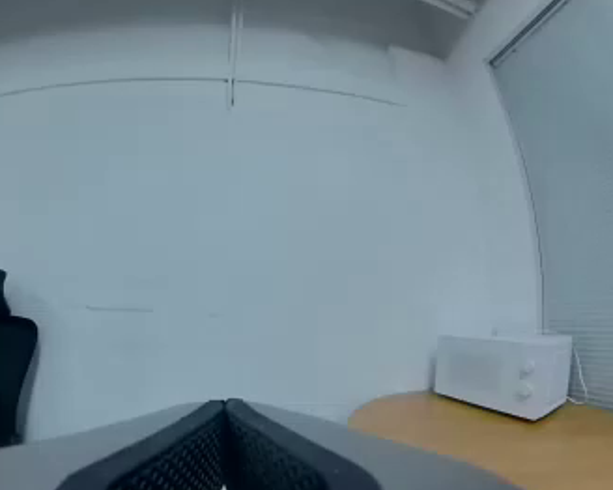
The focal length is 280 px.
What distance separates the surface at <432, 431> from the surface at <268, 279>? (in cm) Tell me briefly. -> Straight-line distance, the surface at <432, 431> to the surface at <268, 279>: 76.3 centimetres.
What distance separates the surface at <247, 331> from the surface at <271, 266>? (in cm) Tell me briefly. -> Straight-line distance, the surface at <247, 331> to the surface at <271, 266>: 26.8 centimetres.
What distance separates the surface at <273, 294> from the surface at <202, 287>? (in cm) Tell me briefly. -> Straight-line distance, the surface at <273, 294> to the surface at <202, 287>: 27.3 centimetres.
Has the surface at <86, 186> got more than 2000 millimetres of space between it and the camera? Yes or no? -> no
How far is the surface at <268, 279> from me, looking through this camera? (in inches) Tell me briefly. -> The z-distance from the camera to the surface at <268, 279> is 42.1 inches.
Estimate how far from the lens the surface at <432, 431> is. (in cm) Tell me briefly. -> The estimated depth of the surface at <432, 431> from the camera is 77.6 centimetres.
